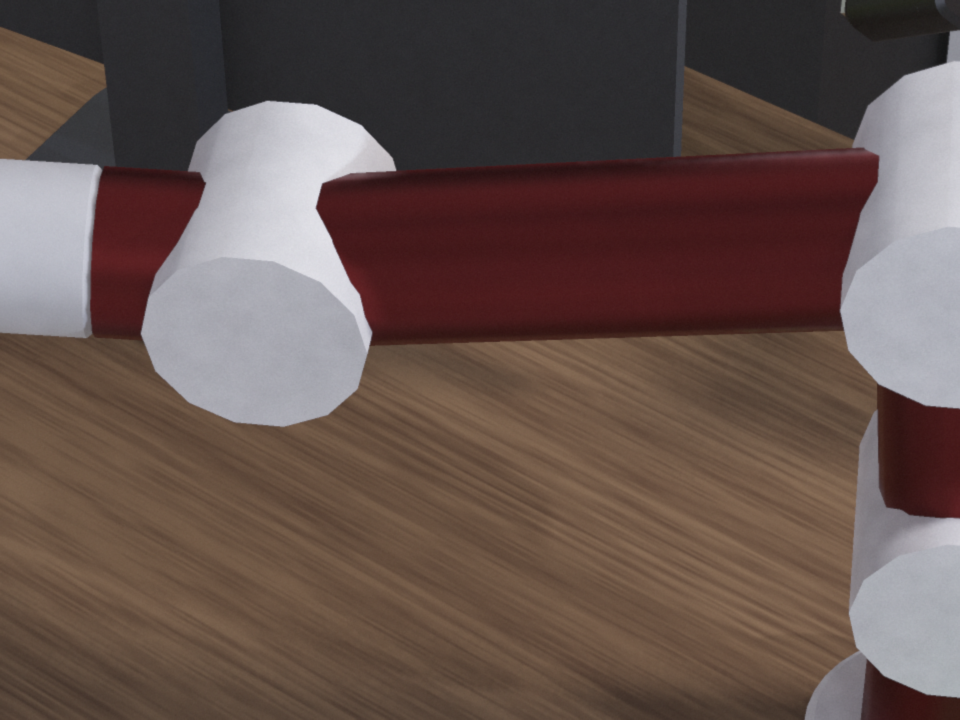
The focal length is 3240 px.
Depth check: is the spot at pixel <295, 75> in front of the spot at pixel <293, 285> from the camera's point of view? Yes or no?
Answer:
no
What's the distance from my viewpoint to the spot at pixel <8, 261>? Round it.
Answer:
~1.3 m
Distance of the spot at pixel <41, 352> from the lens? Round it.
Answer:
~1.6 m
